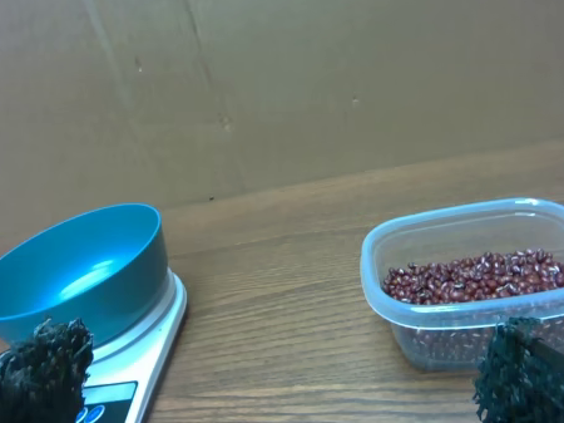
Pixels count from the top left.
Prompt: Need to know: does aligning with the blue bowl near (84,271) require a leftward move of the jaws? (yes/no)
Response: yes

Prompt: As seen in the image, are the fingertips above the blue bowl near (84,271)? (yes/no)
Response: no

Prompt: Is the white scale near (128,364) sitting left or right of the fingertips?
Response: left

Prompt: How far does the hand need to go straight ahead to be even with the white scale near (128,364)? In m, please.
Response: roughly 0.173m

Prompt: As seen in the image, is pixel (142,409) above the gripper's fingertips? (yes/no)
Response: no

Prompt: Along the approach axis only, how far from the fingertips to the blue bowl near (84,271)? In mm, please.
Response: roughly 286mm

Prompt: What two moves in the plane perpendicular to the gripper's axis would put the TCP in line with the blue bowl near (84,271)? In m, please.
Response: left: 0.222m, then down: 0.182m

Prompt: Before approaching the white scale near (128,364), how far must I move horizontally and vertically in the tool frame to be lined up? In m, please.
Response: left: 0.135m, then down: 0.194m

